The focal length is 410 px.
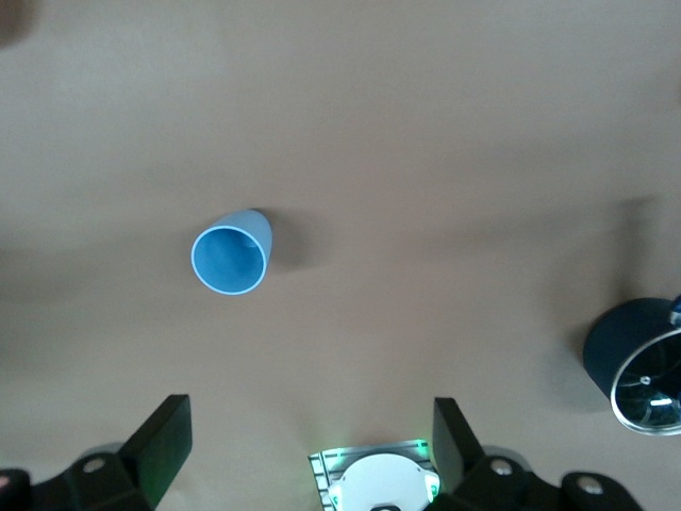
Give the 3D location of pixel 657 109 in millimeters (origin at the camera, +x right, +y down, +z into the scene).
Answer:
(362, -171, 471)

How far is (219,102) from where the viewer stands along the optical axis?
0.47 meters

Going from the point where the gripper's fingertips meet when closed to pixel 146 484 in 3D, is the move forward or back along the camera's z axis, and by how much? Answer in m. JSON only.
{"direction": "back", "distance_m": 0.048}

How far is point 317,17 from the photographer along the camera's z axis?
433 millimetres

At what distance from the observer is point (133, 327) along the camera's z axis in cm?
57.8

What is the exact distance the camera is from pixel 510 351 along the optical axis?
23.57 inches

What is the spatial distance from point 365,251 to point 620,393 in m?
0.40

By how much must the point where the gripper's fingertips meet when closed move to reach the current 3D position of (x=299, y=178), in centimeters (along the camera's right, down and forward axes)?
(-4.2, -15.5, 33.5)

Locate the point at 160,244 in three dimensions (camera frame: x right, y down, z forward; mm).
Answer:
(-236, -17, 530)

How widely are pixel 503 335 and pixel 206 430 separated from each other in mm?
481

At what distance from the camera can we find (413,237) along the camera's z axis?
1.736 feet

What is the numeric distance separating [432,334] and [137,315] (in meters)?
0.41

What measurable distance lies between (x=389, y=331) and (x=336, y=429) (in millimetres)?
198

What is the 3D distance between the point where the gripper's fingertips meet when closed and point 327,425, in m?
0.53

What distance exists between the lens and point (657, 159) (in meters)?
0.49

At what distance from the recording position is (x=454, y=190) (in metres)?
0.51

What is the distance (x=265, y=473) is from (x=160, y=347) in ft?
0.94

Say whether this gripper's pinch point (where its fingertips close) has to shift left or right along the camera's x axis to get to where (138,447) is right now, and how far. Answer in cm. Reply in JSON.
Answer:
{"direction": "left", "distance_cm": 4.7}

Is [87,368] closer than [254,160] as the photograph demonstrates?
No

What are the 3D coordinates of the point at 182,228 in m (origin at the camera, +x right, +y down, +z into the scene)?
(-0.204, -0.037, 0.522)

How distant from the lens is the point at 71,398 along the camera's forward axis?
24.62 inches

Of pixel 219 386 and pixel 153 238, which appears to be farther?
pixel 219 386

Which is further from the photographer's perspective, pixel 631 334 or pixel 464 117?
pixel 631 334

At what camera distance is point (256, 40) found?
1.445ft

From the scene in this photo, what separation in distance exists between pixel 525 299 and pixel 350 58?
38.6 cm

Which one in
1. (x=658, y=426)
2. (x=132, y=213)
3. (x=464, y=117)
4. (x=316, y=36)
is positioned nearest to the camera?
(x=316, y=36)

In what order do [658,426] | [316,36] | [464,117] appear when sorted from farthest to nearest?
[658,426] → [464,117] → [316,36]
